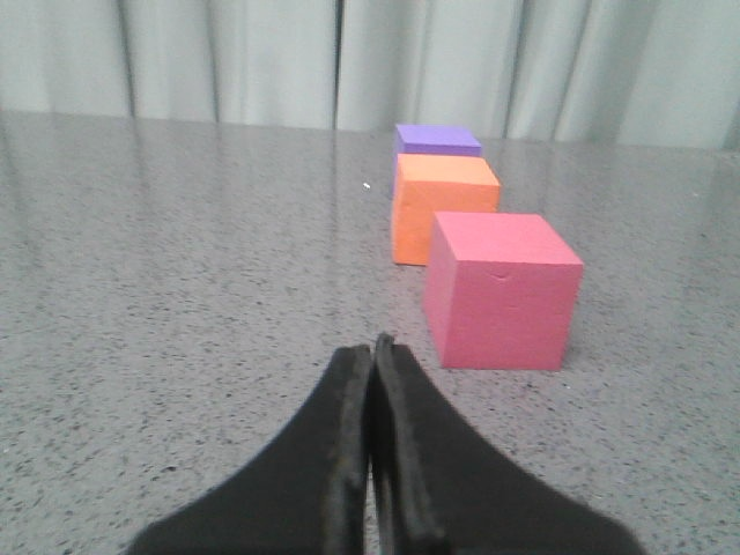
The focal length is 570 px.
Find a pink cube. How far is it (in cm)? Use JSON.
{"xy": [504, 274], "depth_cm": 26.0}
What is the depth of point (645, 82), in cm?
70.7
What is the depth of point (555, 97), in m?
0.700
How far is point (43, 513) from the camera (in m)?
0.195
